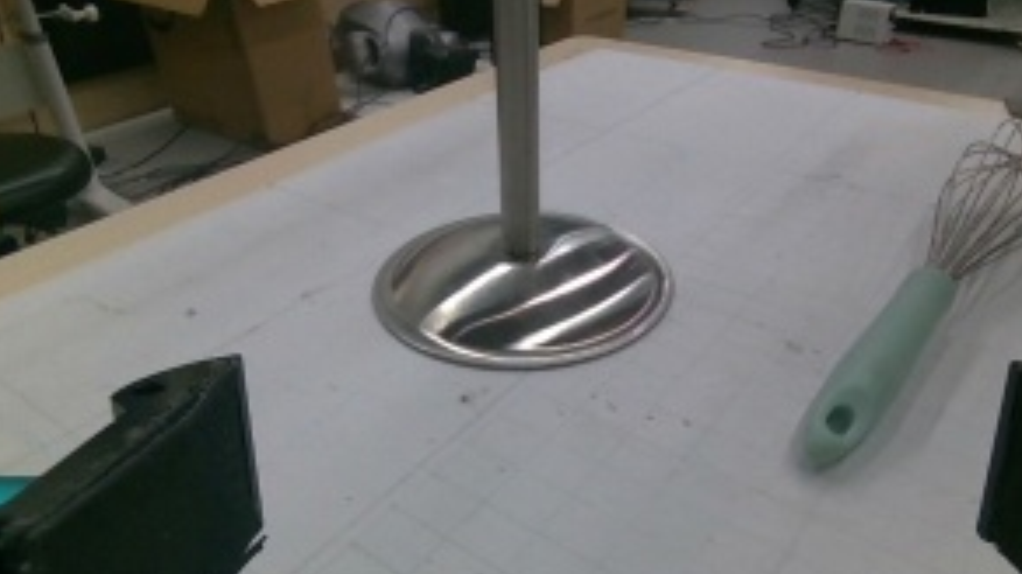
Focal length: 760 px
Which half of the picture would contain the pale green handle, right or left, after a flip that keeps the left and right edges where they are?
Right
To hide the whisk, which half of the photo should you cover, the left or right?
Right
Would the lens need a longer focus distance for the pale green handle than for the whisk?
No
